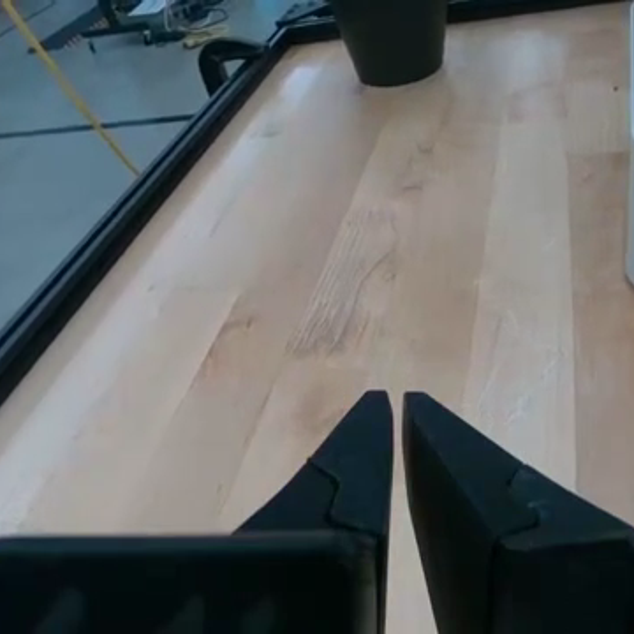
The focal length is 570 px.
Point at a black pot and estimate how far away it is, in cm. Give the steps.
Pixel: (391, 29)
Edge pixels: (346, 43), (442, 43)
Size in the image = 442 - 346 = 96 px
True size: about 8.6 cm
Distance from the camera = focal length * true size / size in the image = 570 * 8.6 / 96 = 51.1 cm
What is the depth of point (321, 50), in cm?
62.1
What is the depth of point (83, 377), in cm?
32.3
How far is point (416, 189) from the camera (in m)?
0.39
